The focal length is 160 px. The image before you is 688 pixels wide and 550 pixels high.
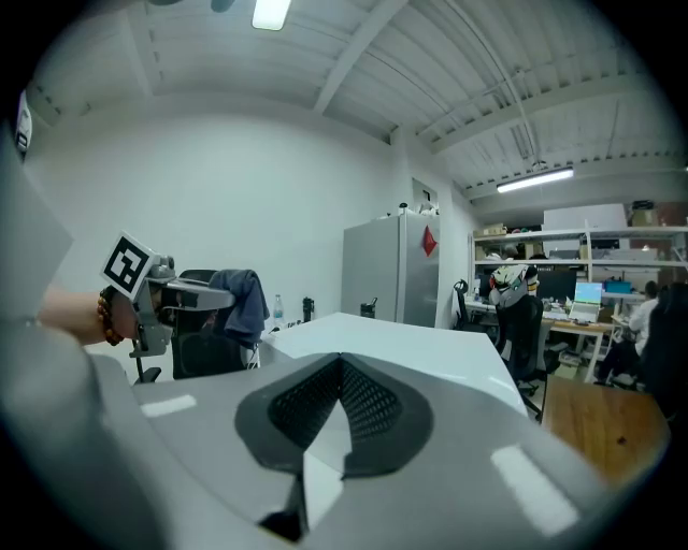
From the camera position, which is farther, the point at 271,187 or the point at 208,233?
the point at 271,187

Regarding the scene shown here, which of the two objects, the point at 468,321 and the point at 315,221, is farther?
the point at 468,321

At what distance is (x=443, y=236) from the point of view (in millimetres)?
1722

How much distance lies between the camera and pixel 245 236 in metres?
1.001

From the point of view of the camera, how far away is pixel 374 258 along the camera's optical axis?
99.5 cm

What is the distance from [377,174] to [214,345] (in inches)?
79.24

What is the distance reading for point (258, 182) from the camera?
1.015m

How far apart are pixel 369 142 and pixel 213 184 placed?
1552 mm

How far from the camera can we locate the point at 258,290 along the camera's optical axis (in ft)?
0.779

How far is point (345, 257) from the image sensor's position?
122.4 centimetres

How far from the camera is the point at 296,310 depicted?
118.5 cm

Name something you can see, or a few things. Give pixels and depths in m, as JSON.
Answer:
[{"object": "cloth", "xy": [241, 302], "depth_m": 0.219}]

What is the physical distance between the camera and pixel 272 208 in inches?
42.39

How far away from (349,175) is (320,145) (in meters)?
0.382

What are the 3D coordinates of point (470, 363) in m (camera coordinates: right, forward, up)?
(0.214, 0.211, -0.153)

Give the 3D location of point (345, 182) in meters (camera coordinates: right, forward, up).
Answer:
(0.020, 1.348, 0.819)

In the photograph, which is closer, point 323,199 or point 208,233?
point 208,233

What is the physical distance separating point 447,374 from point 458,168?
124.01 inches
